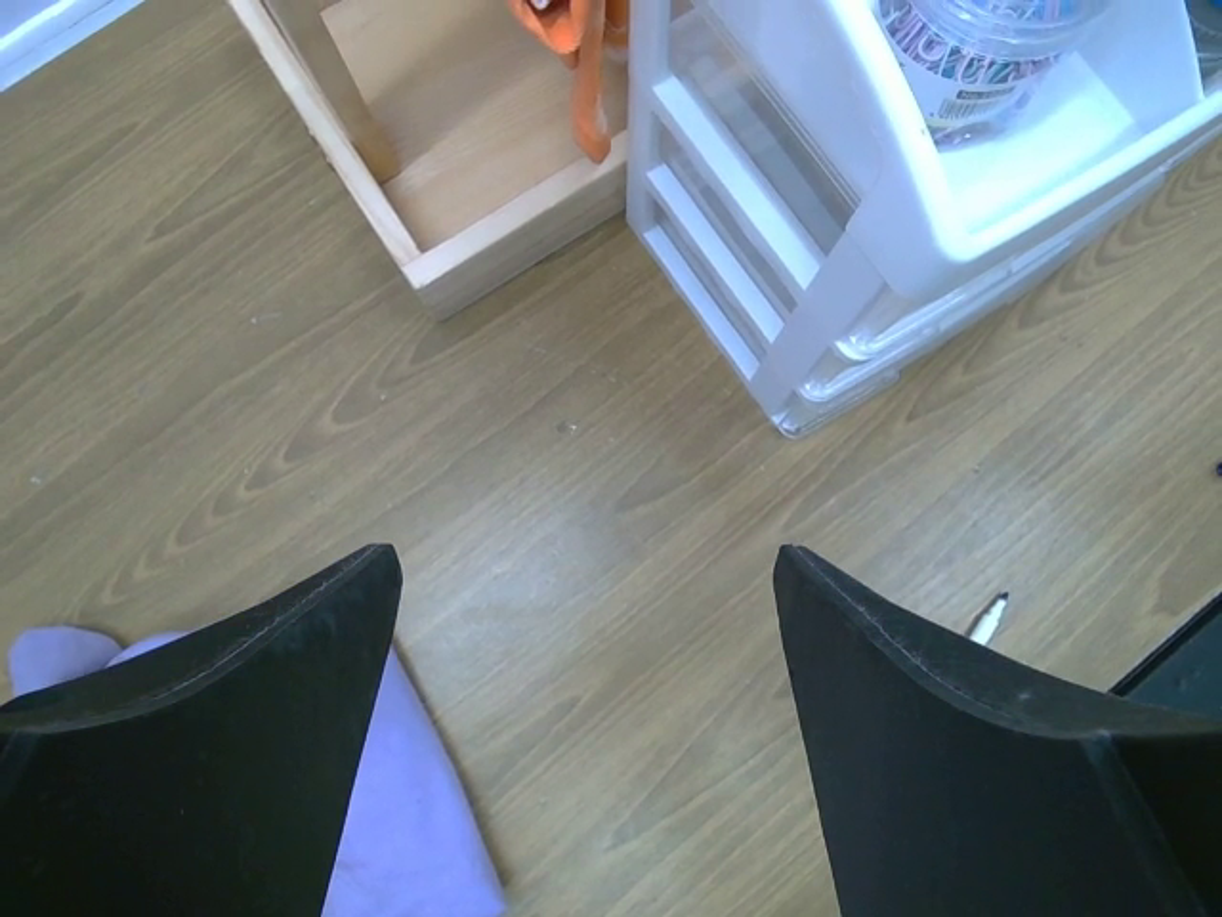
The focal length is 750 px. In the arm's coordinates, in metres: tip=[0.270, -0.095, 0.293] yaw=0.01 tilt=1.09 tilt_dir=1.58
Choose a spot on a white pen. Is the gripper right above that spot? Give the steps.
White pen: at (986, 621)
Going straight down, the gripper lands at: (610, 604)
Gap right in the picture ≈ 0.208 m
Gap up in the picture ≈ -0.012 m
Picture right, in the arm's axes = (cos(yaw), sin(yaw)) = (cos(0.01), sin(0.01)) = (1.000, 0.010)
Picture up, in the arm's axes = (-sin(yaw), cos(yaw)) = (-0.010, 1.000)
Move = gap right × picture right + gap up × picture up = 0.208 × (1.000, 0.010) + (-0.012) × (-0.010, 1.000) = (0.208, -0.010) m
Goal = tip + move = (0.270, -0.095) + (0.208, -0.010) = (0.478, -0.105) m
Length of the move = √(0.208² + (-0.010)²) = 0.208 m
Lined up (within 0.02 m)? 0.208 ≥ 0.02, so no
